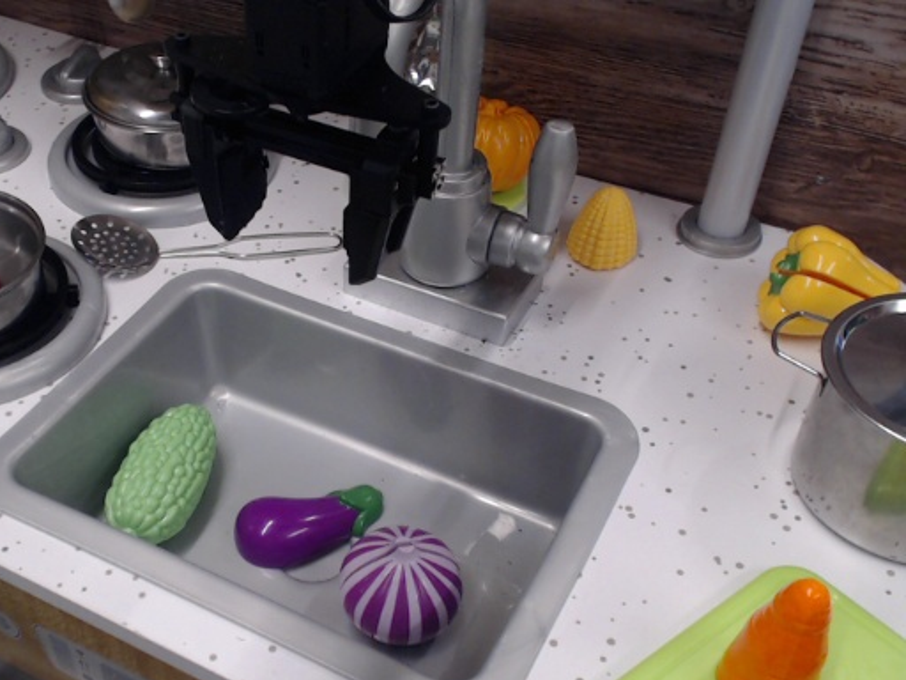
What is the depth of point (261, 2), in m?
0.320
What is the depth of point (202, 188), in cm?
38.1
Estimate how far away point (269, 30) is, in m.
0.325
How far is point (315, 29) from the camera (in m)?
0.317
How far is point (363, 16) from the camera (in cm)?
33.7
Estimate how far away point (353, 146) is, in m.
0.350
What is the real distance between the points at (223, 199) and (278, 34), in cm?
7.1
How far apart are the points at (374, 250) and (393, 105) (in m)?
0.049
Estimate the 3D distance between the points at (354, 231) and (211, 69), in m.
0.070
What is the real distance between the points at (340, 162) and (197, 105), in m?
0.053
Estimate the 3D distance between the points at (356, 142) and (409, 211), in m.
0.033
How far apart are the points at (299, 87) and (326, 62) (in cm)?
1.2
